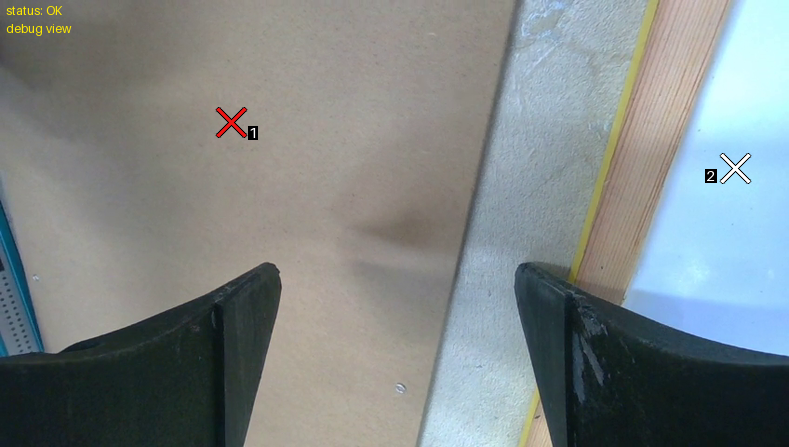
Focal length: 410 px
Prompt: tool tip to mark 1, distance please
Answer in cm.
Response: about 10.2 cm

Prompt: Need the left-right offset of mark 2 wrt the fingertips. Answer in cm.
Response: 9.9 cm to the right

